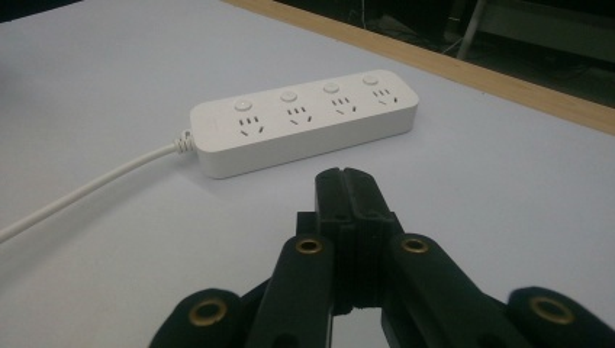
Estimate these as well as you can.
Query: Identify the one closer to the camera: the power strip near (305, 122) or the surface at (203, 280).
Result: The surface at (203, 280)
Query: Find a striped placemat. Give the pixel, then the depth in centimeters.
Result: Not visible
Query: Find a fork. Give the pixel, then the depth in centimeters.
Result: Can't see any fork
